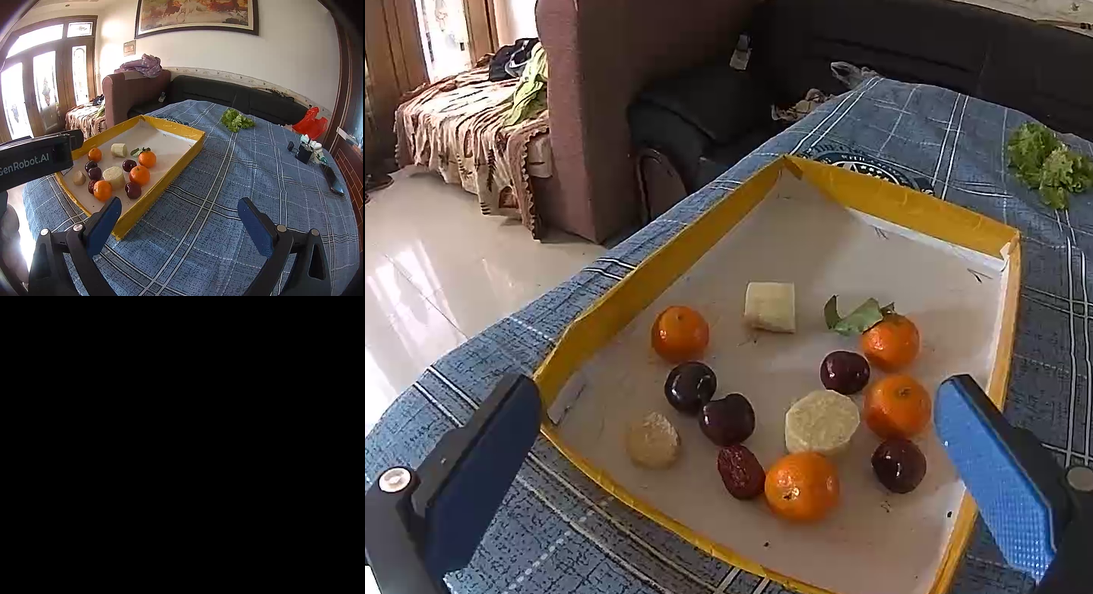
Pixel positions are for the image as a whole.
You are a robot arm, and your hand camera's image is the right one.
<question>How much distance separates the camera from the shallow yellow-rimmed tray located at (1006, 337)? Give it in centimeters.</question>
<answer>About 26.4 cm.</answer>
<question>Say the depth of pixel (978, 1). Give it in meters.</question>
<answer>About 1.271 m.</answer>
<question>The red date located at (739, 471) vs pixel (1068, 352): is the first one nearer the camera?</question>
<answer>Yes.</answer>
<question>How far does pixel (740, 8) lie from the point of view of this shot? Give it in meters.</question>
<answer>About 1.524 m.</answer>
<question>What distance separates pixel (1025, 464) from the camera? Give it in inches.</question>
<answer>About 2.8 in.</answer>
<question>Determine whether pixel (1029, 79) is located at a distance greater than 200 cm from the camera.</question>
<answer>No.</answer>
